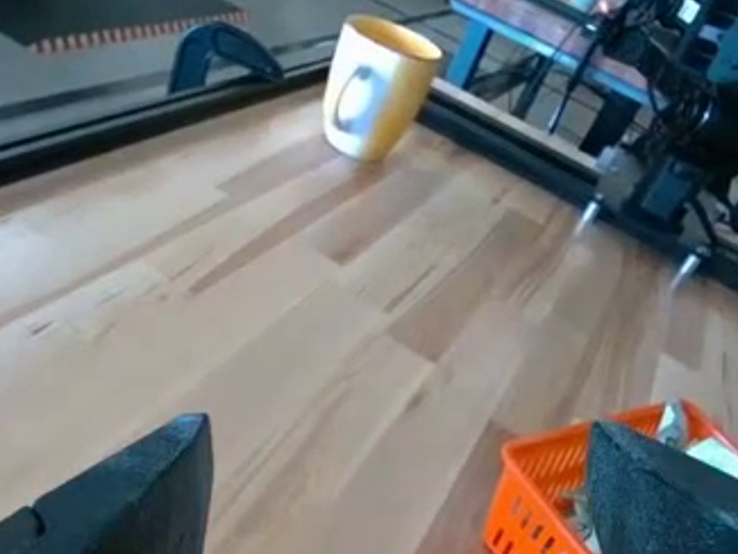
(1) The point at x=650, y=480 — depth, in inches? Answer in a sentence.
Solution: The point at x=650, y=480 appears at a camera distance of 3.7 inches.
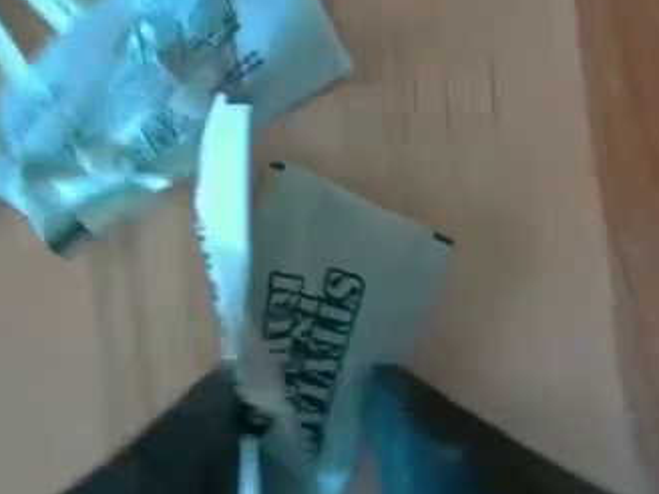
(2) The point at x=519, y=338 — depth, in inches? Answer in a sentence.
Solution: The point at x=519, y=338 appears at a camera distance of 4.2 inches.
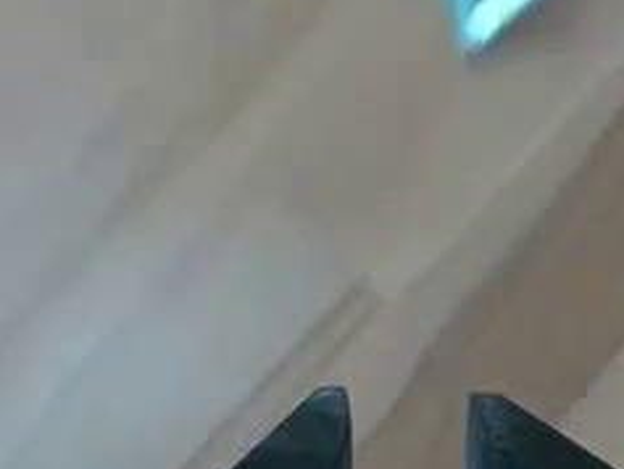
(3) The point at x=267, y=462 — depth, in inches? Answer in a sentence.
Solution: The point at x=267, y=462 appears at a camera distance of 3.3 inches.
